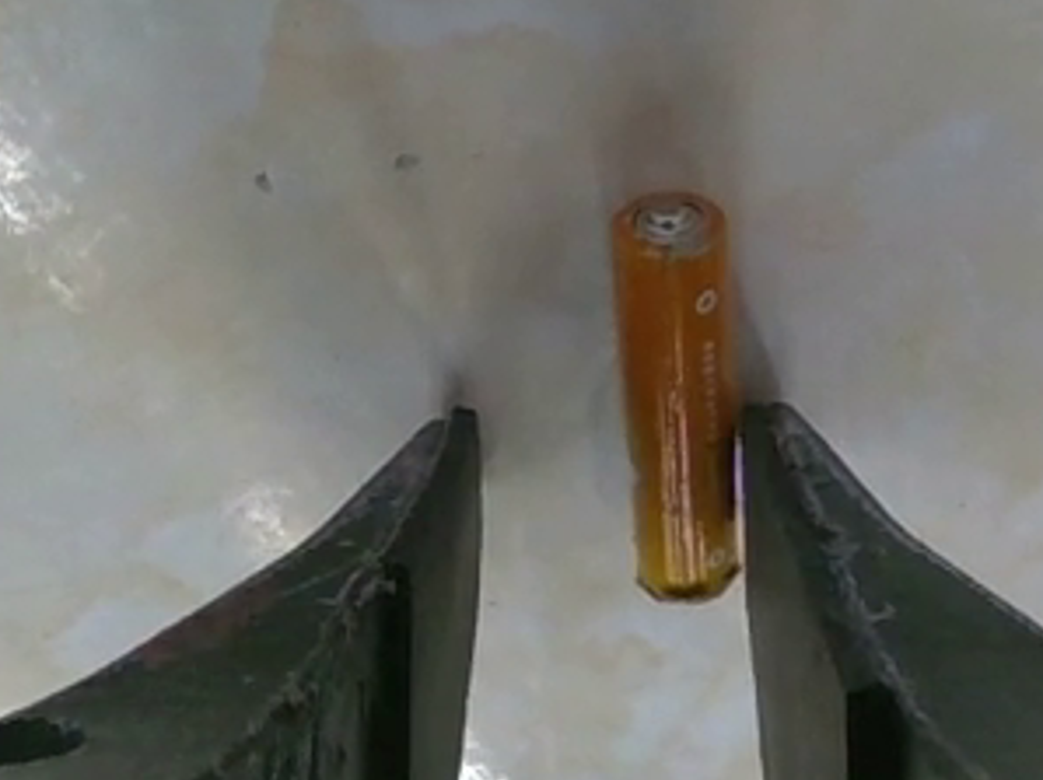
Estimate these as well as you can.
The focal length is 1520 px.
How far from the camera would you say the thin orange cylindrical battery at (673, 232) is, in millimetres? Roughly 135 millimetres
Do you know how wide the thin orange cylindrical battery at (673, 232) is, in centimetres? Roughly 1.1 centimetres
